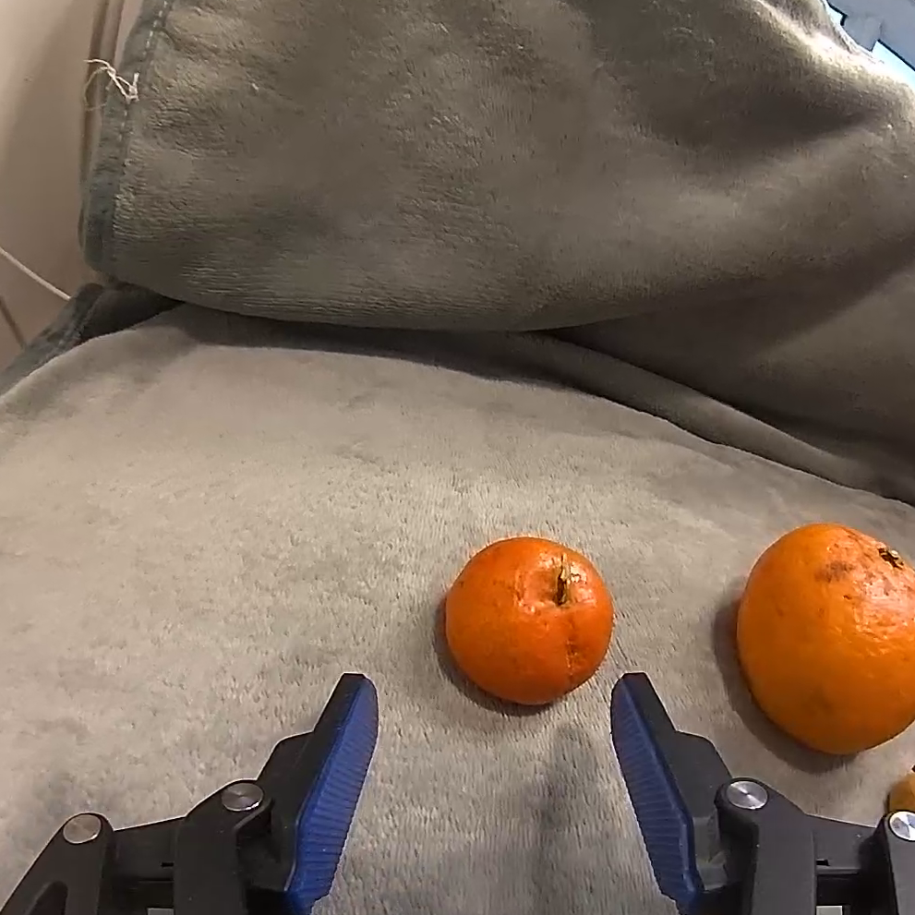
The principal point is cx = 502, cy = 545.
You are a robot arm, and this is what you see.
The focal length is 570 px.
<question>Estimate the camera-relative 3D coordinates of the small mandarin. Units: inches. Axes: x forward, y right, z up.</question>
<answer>(4.9, 0.3, -0.7)</answer>
